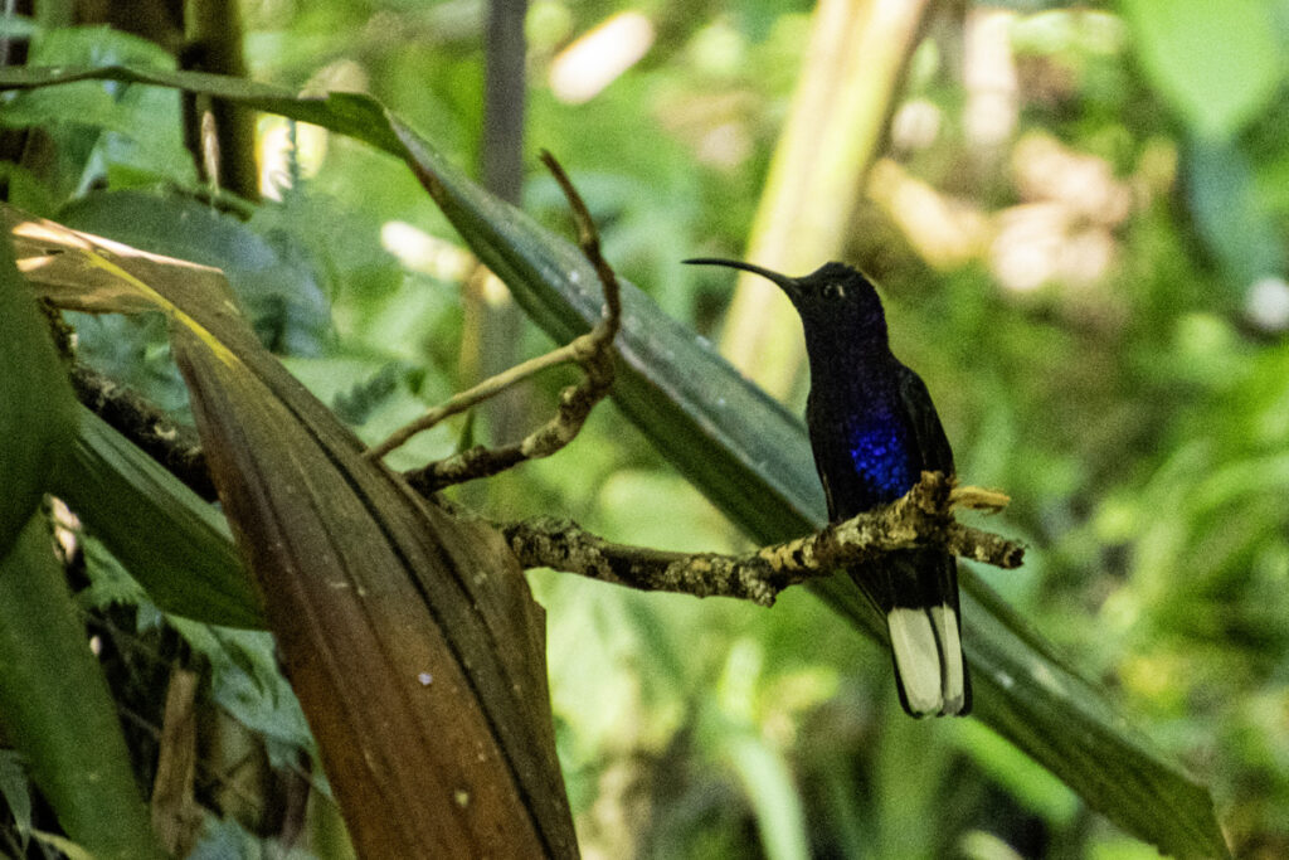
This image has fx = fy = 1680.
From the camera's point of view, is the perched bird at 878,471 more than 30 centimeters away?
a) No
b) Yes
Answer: b
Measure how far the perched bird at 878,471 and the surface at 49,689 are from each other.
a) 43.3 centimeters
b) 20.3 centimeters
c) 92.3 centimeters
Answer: b
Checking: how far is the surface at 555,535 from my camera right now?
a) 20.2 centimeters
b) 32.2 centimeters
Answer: b
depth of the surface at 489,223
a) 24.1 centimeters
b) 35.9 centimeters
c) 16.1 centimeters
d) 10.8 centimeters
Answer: b
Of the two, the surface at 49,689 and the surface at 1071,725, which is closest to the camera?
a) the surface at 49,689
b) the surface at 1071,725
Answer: a
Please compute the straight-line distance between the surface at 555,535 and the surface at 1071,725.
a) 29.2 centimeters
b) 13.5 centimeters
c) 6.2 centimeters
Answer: b
